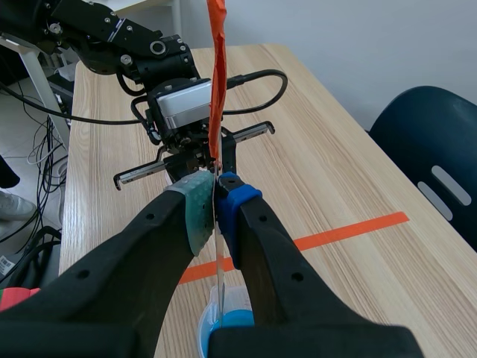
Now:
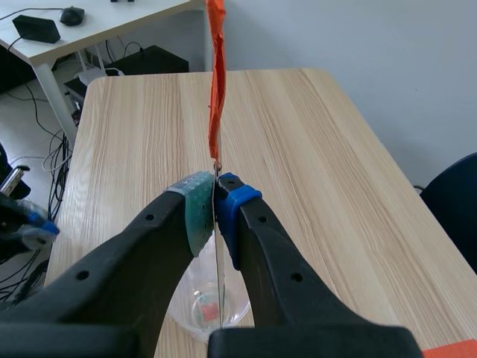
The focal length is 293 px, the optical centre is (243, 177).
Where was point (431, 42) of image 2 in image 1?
[367, 16]
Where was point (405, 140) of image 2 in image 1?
[358, 104]
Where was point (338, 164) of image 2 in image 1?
[297, 111]
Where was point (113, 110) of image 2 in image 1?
[102, 83]
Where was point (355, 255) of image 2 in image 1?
[313, 169]
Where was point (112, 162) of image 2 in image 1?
[107, 120]
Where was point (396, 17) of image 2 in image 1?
out of view
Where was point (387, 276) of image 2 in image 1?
[339, 181]
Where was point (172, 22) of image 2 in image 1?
[142, 18]
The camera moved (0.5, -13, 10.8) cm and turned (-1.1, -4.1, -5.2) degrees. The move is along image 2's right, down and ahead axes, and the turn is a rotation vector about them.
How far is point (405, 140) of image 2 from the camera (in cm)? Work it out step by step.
Same point in image 1: (358, 104)
Lens distortion: small
With the camera's turn undone = (358, 104) rotated by (1.1, 4.1, 5.2) degrees = (390, 108)
Parallax in y = 108 - 140 = -32 px
Pixels from centre = 108 - 177 = -69 px
Depth = (focal length · move down - pixels from centre · move ahead) / parallax = (293 · (-13) - (-69) · 10.8) / (-32) = (-3809 - (-745.2)) / (-32) = -3063.8 / (-32) = 95.7 cm
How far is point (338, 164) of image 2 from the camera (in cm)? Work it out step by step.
Same point in image 1: (297, 111)
Lens distortion: small
With the camera's turn undone = (297, 111) rotated by (1.1, 4.1, 5.2) degrees = (325, 110)
Parallax in y = 110 - 164 = -54 px
Pixels from centre = 110 - 177 = -67 px
Depth = (focal length · move down - pixels from centre · move ahead) / parallax = (293 · (-13) - (-67) · 10.8) / (-54) = (-3809 - (-723.6)) / (-54) = -3085.4 / (-54) = 57.1 cm
